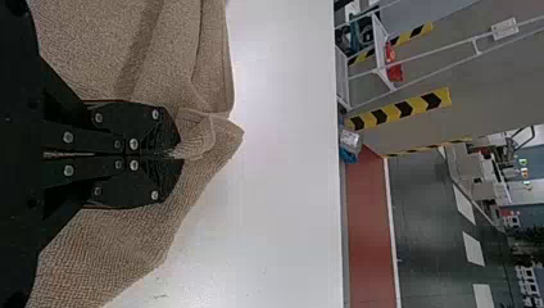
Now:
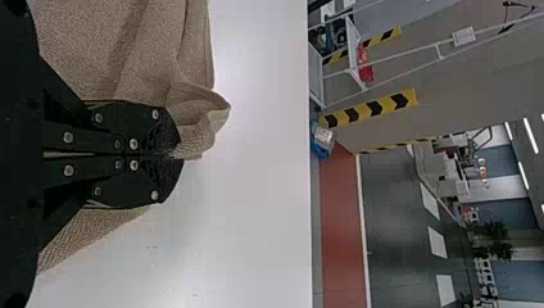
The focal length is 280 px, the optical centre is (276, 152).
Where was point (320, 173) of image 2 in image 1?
[346, 178]
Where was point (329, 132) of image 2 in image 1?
[355, 135]
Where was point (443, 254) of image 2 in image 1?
[480, 262]
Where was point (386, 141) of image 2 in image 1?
[417, 144]
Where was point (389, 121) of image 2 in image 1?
[420, 122]
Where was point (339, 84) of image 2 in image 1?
[365, 84]
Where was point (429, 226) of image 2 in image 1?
[463, 231]
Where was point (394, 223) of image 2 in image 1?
[425, 229]
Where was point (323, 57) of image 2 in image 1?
[349, 57]
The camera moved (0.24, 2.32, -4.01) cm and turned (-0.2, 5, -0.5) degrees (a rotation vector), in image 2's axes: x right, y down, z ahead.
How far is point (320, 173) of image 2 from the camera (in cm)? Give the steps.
Same point in image 1: (346, 178)
Lens distortion: small
With the camera's turn undone = (346, 178) rotated by (0.2, -5, 0.5) degrees = (320, 177)
Disparity in y = 177 − 173 = 4 px, too small to triangulate
Estimated depth ≈ 229.2 cm
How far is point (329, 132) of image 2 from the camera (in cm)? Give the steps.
Same point in image 1: (355, 135)
Lens distortion: small
With the camera's turn undone = (355, 135) rotated by (0.2, -5, 0.5) degrees = (329, 135)
Disparity in y = 135 − 132 = 3 px, too small to triangulate
Estimated depth ≈ 225.2 cm
